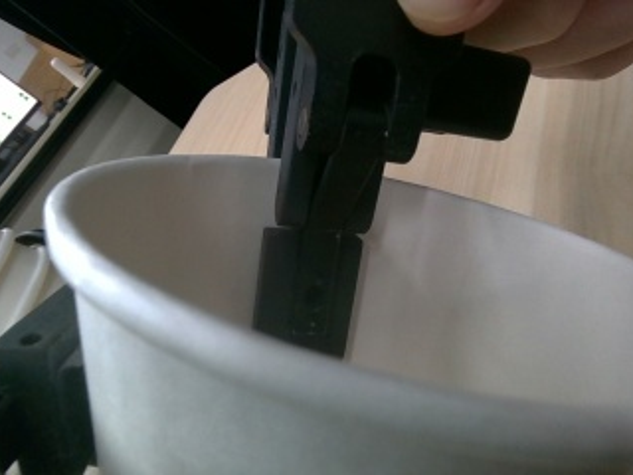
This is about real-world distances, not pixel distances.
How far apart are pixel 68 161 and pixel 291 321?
5.640 ft

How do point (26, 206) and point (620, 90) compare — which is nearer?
point (620, 90)

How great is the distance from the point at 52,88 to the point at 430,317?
2.043 metres

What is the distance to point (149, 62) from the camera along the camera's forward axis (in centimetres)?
132.7

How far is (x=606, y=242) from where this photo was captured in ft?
0.504

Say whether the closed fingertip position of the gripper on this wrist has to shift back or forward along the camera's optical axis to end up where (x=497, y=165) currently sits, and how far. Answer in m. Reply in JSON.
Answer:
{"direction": "forward", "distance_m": 0.093}

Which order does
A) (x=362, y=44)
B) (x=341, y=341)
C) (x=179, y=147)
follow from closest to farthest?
(x=362, y=44)
(x=341, y=341)
(x=179, y=147)

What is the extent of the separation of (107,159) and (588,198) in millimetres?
1735

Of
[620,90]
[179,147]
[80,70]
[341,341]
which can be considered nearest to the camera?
[341,341]

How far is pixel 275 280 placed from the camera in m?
0.083

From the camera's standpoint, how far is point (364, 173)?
0.079 meters

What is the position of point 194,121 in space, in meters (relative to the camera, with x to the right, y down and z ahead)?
(-0.171, -0.163, 0.598)

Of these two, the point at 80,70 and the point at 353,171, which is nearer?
the point at 353,171

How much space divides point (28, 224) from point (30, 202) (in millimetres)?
75

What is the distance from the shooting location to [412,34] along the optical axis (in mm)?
69

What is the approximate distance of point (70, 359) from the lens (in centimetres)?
6.1

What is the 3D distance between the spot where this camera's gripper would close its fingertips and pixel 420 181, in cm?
13.7

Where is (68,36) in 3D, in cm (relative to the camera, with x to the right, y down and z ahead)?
(-70.2, -56.8, 118.4)

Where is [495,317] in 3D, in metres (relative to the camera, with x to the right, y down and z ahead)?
(0.039, 0.018, 0.096)

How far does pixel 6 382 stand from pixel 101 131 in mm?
1786

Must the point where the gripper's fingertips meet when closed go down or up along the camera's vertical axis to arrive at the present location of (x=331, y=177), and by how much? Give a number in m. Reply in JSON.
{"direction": "up", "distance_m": 0.019}

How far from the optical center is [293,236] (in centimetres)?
8.0

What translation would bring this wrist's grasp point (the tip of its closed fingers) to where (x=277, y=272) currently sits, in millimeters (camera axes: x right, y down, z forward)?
(-13, -1, -31)

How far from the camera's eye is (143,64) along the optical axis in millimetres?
1325

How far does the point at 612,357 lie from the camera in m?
0.074

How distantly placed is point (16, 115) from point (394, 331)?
1.970m

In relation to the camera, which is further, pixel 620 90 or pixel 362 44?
pixel 620 90
